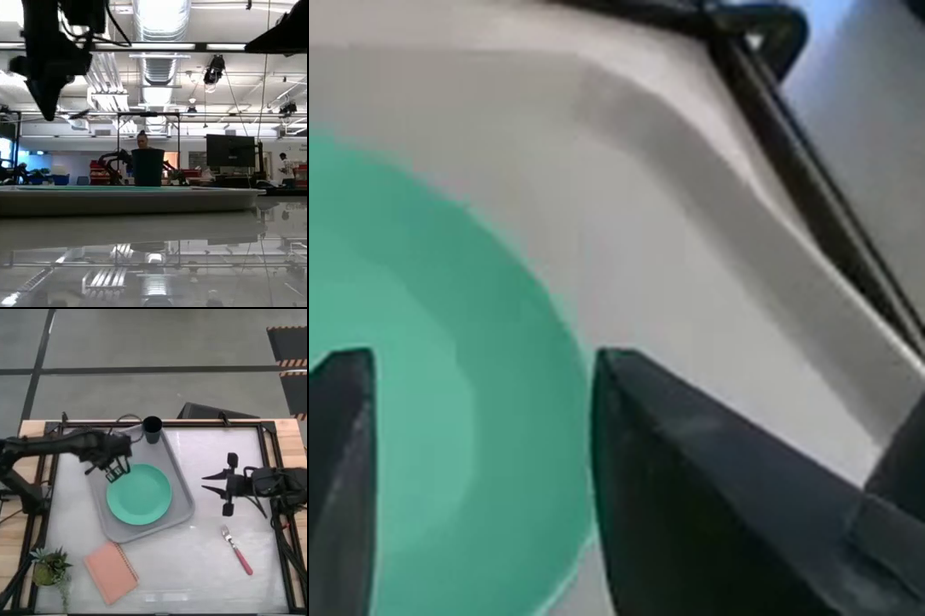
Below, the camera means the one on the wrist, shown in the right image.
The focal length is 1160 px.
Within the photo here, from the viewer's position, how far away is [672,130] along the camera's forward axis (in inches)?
23.90

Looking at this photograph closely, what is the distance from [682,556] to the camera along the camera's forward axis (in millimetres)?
84

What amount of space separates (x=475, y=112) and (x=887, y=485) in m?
0.257

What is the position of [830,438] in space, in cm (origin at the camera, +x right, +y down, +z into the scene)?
(8.3, 5.2, 50.4)

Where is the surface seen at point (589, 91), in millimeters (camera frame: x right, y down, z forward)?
(-15, -113, 607)

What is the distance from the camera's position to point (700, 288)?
0.542 meters

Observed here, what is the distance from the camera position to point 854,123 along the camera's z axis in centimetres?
284.7

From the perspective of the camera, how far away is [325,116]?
0.507 meters

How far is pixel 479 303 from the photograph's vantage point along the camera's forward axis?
0.446 m

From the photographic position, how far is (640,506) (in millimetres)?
92

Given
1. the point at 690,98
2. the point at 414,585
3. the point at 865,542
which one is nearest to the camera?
the point at 865,542

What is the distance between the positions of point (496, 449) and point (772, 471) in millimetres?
326

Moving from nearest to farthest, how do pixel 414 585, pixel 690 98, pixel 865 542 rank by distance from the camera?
pixel 865 542
pixel 414 585
pixel 690 98

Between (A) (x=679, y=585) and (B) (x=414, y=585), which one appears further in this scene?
(B) (x=414, y=585)

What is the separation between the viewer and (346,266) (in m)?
0.434

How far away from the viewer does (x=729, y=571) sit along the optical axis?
76 millimetres

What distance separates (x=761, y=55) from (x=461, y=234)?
35.4 centimetres

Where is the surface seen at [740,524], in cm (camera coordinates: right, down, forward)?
(0.7, 1.3, 7.5)

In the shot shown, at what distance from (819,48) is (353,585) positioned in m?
3.147

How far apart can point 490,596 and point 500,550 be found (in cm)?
2.0

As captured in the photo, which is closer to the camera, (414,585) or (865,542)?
(865,542)

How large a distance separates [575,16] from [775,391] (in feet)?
0.970
